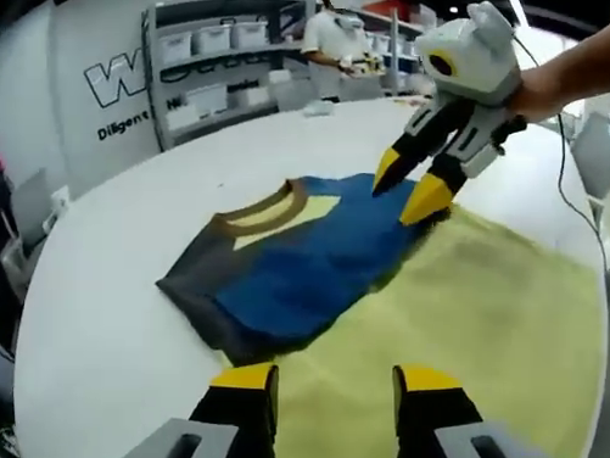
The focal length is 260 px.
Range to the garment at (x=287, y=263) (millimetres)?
232 millimetres.
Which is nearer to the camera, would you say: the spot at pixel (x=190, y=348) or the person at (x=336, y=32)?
The spot at pixel (x=190, y=348).
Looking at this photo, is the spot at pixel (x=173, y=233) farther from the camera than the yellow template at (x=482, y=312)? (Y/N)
Y.
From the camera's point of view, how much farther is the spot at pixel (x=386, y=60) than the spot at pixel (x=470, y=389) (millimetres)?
2895 millimetres.
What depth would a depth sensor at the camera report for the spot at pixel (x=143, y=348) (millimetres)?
178 millimetres.
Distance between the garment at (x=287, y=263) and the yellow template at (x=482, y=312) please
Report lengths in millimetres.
176 millimetres.
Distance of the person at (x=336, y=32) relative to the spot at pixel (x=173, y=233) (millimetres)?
1586 millimetres.
